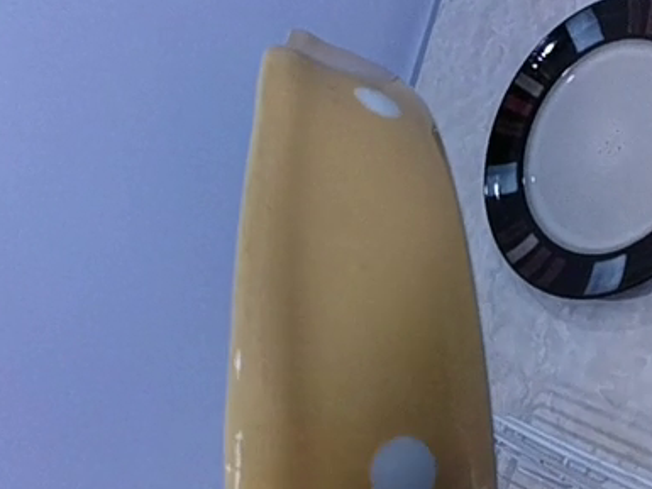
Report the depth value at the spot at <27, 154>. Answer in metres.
About 0.529 m.
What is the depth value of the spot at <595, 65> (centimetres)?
About 39.9 cm from the camera.
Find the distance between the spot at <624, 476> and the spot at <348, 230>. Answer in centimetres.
Just about 33.6 cm.
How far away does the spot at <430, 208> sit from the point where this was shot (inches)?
It's roughly 2.9 in from the lens.
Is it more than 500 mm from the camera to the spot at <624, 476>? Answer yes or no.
no
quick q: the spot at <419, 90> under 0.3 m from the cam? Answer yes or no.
no
